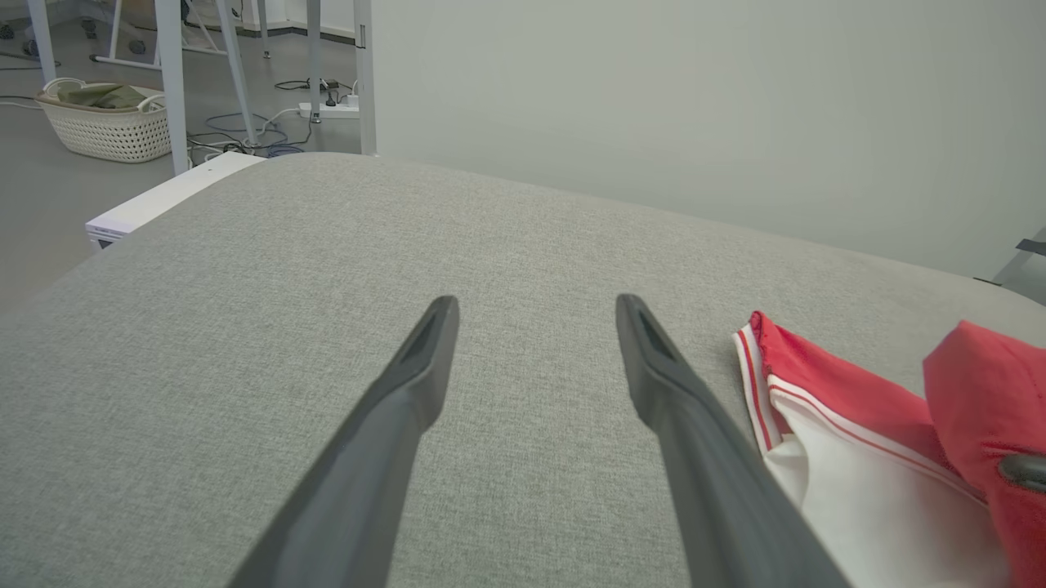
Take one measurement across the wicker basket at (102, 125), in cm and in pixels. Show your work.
Real size: about 19.8 cm
Edges: (99, 158), (107, 83)
Size in pixels = sqrt((107 - 99)^2 + (158 - 83)^2) = 75 px
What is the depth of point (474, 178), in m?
0.467
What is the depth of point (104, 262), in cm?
27.8
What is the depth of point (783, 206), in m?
0.679
